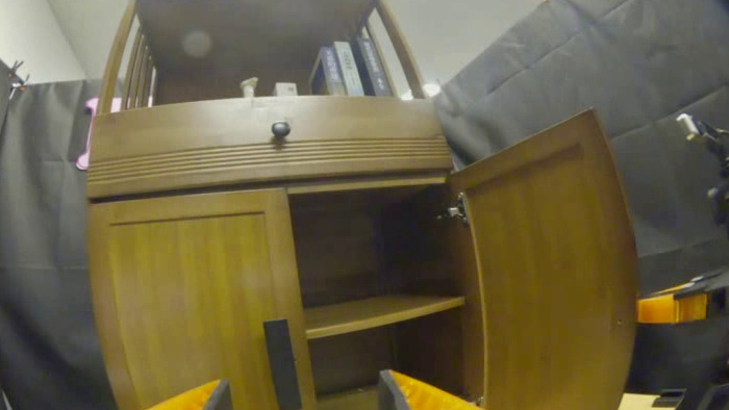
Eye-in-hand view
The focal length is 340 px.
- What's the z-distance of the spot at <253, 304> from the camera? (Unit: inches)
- ~15.2 inches
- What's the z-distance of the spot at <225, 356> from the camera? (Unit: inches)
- ~13.9 inches
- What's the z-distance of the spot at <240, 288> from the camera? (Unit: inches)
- ~15.1 inches
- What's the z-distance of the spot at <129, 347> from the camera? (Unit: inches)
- ~11.8 inches
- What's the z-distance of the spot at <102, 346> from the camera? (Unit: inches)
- ~11.2 inches
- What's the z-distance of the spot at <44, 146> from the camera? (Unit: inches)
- ~29.4 inches
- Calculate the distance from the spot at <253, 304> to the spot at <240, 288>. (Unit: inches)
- ~1.1 inches
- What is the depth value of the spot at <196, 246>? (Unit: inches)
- ~14.6 inches
